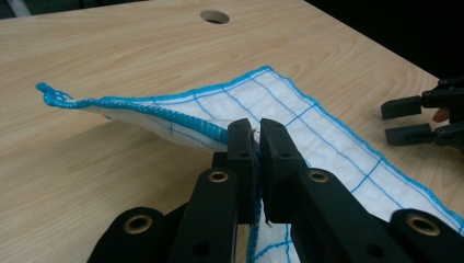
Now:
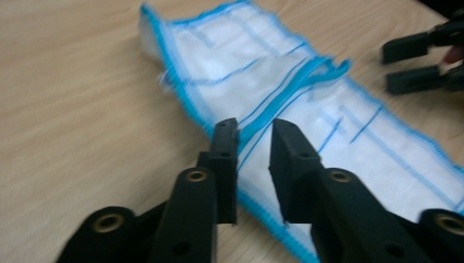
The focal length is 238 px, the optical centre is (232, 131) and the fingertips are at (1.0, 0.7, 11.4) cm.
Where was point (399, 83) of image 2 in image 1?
[397, 137]
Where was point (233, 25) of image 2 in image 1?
[259, 89]
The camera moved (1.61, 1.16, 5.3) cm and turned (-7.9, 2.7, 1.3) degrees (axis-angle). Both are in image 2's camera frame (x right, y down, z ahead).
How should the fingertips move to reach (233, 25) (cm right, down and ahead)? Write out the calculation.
In image 1: (259, 89)
Lens distortion: small
With the camera's turn undone = (259, 89) rotated by (7.9, -2.7, -1.3) degrees = (247, 54)
Shift in y = 54 − 25 = 29 px
Pixels from centre = 54 − 131 = -77 px
Depth = (focal length × move down − pixels from centre × move ahead) / shift = (238 × 1.16 − (-77) × 5.3) / 29 = (276.08 − (-408.1)) / 29 = 684.18 / 29 = 23.6 cm
Right of the camera = (x − centre x) × depth / focal length = (233 − 232) × 23.6 / 238 = 0.1 cm
Down from the camera = (y − centre y) × depth / focal length = (25 − 131) × 23.6 / 238 = -10.5 cm
Offset = (right, down, depth) − fingertips = (0.1, -10.5, 23.6) − (1.0, 0.7, 11.4) = (-0.9, -11.2, 12.2) cm
Between the fingers? no
